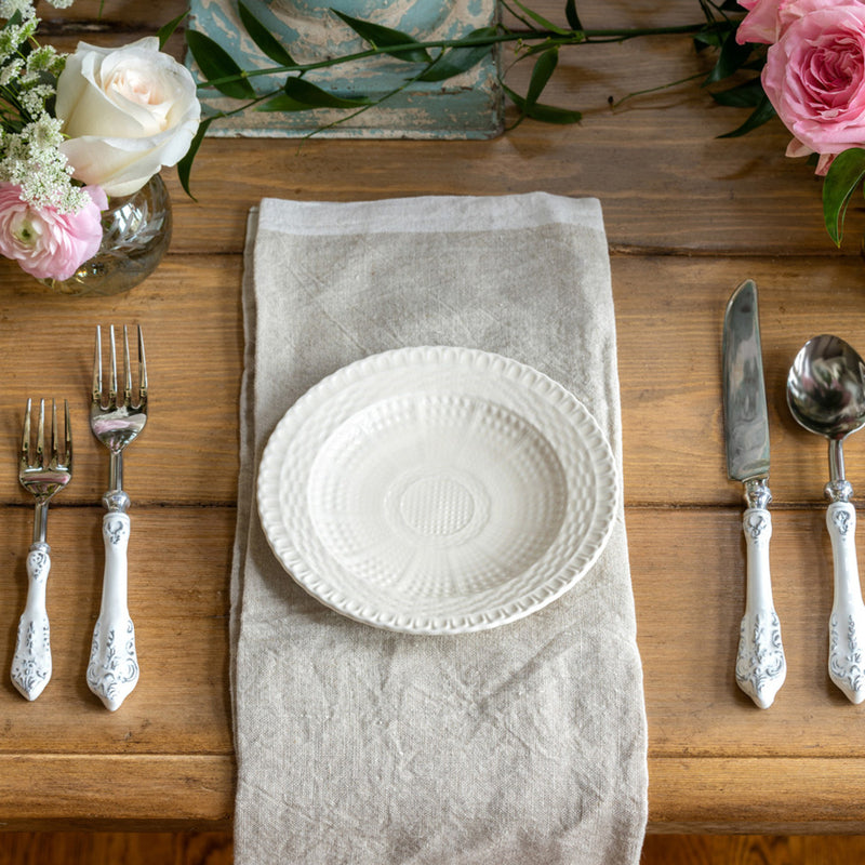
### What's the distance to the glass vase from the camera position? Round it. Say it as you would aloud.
Twenty-eight inches

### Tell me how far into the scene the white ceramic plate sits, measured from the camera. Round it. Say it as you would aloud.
Twenty-six inches

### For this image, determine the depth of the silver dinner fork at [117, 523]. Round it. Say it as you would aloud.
Twenty-six inches

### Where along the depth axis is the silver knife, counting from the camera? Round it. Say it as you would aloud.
Twenty-six inches

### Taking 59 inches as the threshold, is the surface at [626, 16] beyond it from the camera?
No

